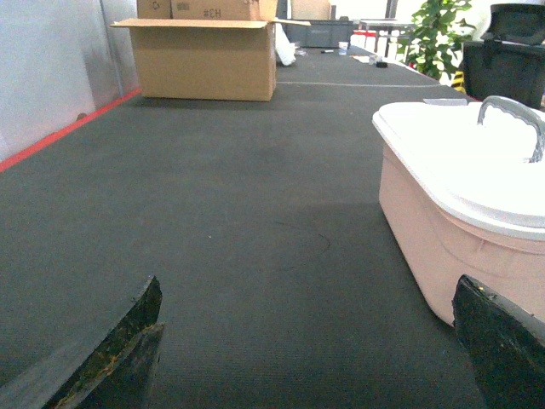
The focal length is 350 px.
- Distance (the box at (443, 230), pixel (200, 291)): 27 centimetres
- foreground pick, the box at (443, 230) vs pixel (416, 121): the box at (443, 230)
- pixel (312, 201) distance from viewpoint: 58 centimetres
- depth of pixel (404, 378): 31 centimetres
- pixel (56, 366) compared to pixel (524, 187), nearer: pixel (56, 366)
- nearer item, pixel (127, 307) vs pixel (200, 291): pixel (127, 307)
